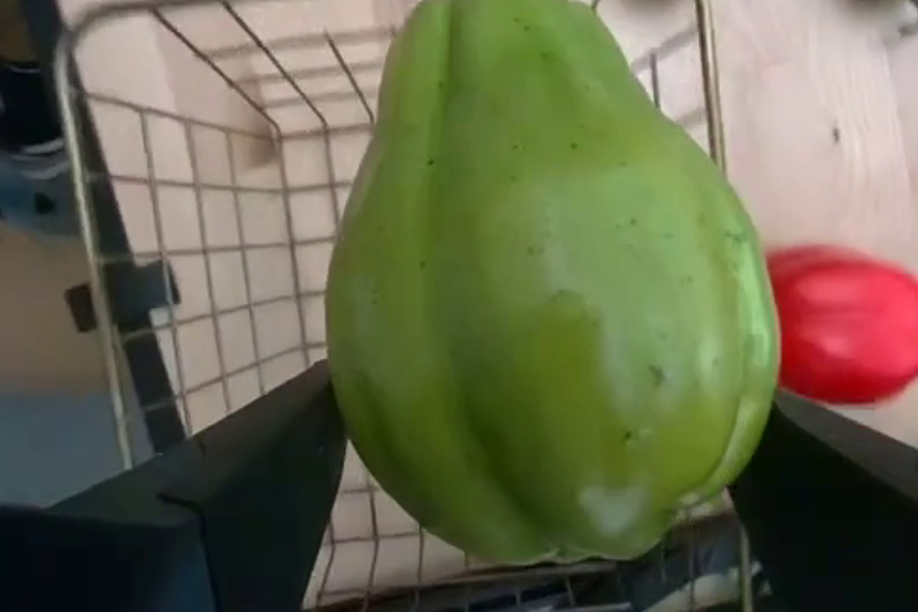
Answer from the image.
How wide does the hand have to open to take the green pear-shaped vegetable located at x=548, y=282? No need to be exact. 7 centimetres.
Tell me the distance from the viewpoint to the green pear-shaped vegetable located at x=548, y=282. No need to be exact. 8 centimetres.
